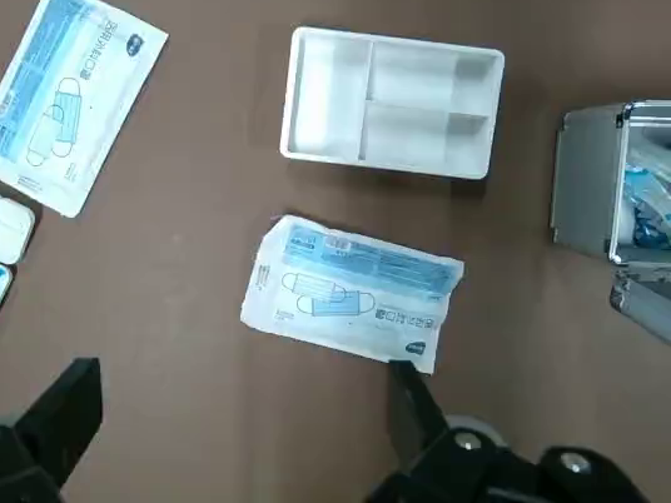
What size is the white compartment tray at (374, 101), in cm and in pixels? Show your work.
Actual span ≈ 23.6 cm
Opposite edges: (287, 91), (495, 115)
Span in the image = √((495 − 287)² + (115 − 91)²) = 209 px
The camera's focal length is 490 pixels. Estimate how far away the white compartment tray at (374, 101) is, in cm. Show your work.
Depth = focal length × actual span / span in the image = 490 × 23.6 / 209 = 55.3 cm
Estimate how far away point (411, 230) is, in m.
0.58
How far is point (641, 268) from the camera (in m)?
0.47
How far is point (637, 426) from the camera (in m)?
0.61
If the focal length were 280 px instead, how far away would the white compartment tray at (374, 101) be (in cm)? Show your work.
Depth = focal length × actual span / span in the image = 280 × 23.6 / 209 = 31.6 cm
